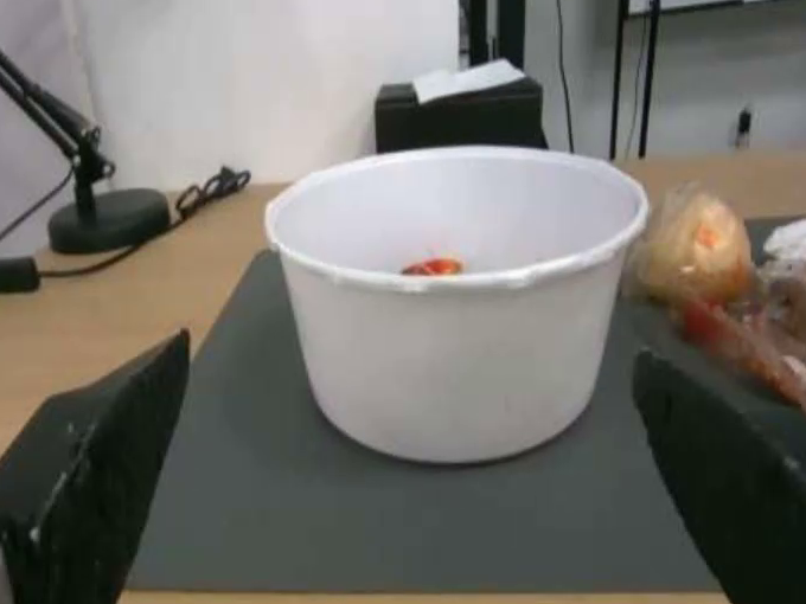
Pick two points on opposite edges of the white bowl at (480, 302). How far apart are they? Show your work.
True size ≈ 17.1 cm
Endpoints: (295, 320), (616, 290)
Size in the image = √((616 - 295)² + (320 - 290)²) = 322 px
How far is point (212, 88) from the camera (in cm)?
82.8
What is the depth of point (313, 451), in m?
0.340
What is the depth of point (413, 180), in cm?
45.4
